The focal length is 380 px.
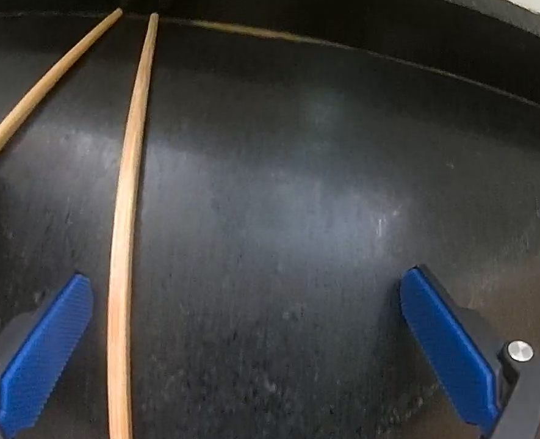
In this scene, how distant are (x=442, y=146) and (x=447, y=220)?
32 mm

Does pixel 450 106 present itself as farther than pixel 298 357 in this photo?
Yes

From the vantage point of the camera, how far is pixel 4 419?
56mm

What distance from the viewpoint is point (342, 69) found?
0.150 metres

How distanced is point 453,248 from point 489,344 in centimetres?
5.2

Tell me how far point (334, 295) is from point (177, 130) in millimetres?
81

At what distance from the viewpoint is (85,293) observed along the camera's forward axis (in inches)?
4.16

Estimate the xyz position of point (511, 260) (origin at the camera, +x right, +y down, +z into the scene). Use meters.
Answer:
(0.095, 0.019, 0.124)

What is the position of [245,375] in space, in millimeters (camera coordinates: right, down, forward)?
(-7, 48, 107)

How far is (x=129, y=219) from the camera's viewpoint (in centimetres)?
11.8

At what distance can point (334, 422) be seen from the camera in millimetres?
103

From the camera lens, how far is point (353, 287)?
11.9 centimetres

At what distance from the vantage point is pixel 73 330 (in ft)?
0.317

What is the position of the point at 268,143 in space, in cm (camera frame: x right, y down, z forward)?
(-0.1, -2.8, 13.5)

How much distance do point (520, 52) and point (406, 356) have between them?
0.139 metres

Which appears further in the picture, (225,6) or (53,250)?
(225,6)

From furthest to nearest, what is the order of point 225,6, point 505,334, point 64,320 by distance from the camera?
point 225,6
point 505,334
point 64,320

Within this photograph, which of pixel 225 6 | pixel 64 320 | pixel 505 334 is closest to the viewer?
pixel 64 320

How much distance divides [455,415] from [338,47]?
157 mm

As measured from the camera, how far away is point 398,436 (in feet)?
0.335

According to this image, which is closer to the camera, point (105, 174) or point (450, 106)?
point (105, 174)

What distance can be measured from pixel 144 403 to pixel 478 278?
0.120m

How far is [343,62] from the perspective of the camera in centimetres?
15.2
